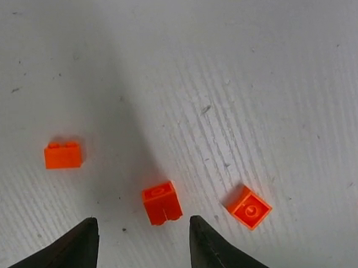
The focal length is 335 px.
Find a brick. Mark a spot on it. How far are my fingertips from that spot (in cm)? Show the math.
Where the fingertips would meet: at (143, 223), depth ≈ 14.9 cm
Brick: at (162, 203), depth ≈ 15.6 cm
Forward = object depth − fingertip depth = 15.6 − 14.9 = 0.7 cm
Right of the fingertips ≈ 0.9 cm
Down from the fingertips ≈ -0.8 cm
Straight-line distance = √(forward² + right² + down²) = √(0.7² + 0.9² + (-0.8)²) = 1.4 cm
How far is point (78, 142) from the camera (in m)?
0.158
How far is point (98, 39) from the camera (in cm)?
14.6
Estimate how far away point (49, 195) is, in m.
0.165
